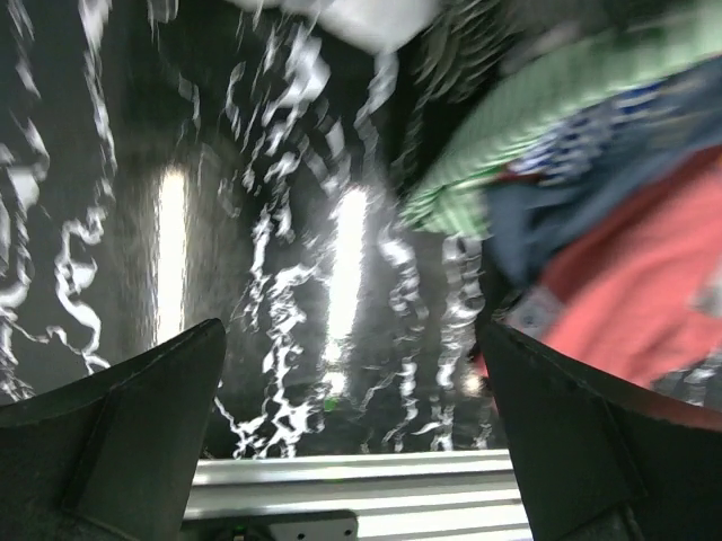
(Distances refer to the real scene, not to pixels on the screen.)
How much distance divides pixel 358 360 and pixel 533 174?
188 mm

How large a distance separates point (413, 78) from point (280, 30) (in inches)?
3.69

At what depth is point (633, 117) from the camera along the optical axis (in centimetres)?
23.5

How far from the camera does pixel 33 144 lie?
0.867ft

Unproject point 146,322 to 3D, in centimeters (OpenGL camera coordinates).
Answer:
(-15.0, -3.4, -30.3)

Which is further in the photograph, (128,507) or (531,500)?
(531,500)

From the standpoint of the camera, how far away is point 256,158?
0.966 feet

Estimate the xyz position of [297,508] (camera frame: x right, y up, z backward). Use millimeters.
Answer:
(-54, -194, -361)

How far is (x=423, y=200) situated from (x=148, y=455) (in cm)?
24.0

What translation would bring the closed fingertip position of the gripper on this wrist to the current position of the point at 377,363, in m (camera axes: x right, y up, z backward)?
(0.014, -0.052, -0.202)

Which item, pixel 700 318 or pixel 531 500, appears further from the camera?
pixel 700 318

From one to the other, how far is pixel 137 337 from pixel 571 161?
12.35 inches

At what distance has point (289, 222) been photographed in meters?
0.310

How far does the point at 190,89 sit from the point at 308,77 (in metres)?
0.076

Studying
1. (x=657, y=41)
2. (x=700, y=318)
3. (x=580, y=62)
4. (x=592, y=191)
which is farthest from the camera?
(x=700, y=318)

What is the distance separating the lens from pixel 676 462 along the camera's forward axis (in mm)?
62

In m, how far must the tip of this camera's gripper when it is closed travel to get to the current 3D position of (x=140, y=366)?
0.069

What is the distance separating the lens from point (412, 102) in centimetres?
30.9

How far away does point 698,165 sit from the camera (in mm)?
232

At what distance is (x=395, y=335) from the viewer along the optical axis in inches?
13.75

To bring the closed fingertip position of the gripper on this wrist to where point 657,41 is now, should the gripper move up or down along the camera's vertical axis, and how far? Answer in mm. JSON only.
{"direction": "up", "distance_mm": 101}

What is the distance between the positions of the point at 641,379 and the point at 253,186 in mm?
345

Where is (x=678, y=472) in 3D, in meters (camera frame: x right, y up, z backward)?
(0.045, -0.028, -0.062)

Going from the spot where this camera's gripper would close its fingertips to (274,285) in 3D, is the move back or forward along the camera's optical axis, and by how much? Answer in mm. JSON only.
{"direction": "forward", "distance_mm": 169}

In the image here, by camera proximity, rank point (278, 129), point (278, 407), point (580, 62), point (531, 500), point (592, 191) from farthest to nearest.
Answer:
point (278, 407), point (278, 129), point (592, 191), point (580, 62), point (531, 500)

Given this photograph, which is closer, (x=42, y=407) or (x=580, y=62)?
(x=42, y=407)

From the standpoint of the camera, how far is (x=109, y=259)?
289mm
